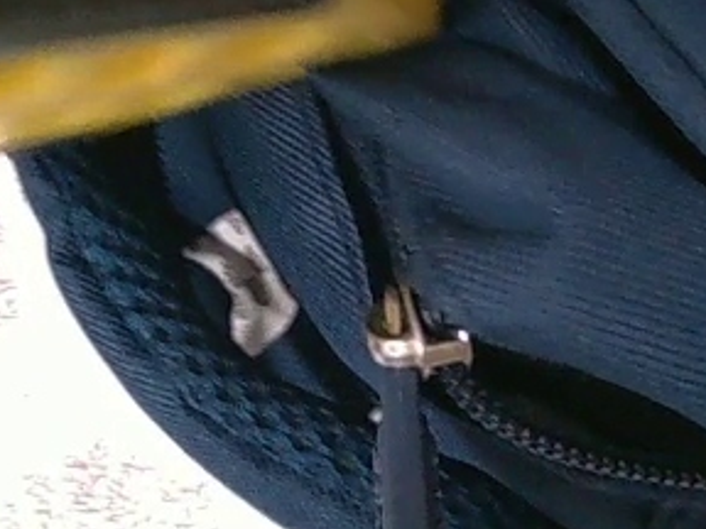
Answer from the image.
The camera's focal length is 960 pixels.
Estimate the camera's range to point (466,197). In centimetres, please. About 10 centimetres.
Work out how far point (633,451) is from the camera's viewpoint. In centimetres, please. About 11 centimetres.
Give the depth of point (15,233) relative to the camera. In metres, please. It's about 0.21 metres away.
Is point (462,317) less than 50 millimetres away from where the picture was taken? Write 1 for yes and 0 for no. 0
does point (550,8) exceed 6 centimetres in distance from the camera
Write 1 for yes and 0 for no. 1
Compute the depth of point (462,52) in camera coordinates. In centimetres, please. Roughly 10 centimetres.
